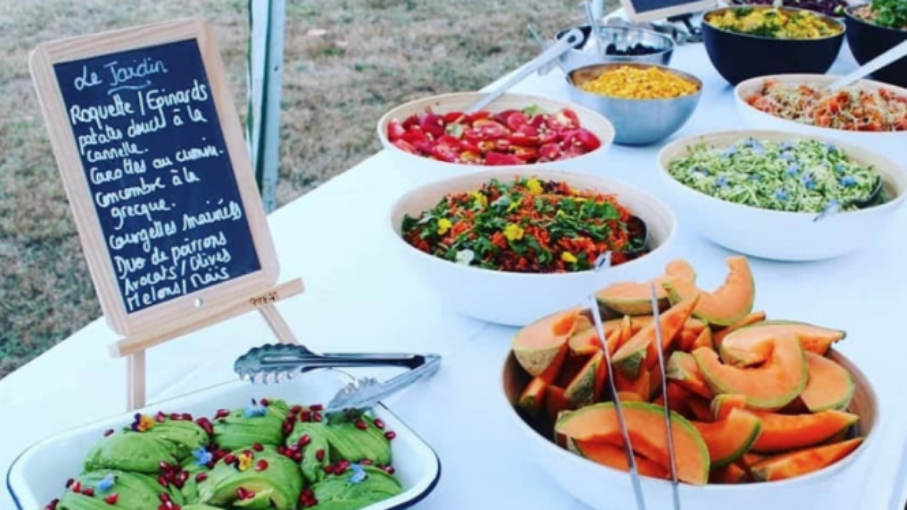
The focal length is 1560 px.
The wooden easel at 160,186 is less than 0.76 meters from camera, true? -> Nope.
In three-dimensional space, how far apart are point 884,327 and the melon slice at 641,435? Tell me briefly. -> approx 0.54 meters
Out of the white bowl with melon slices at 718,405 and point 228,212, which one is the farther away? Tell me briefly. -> Point 228,212.
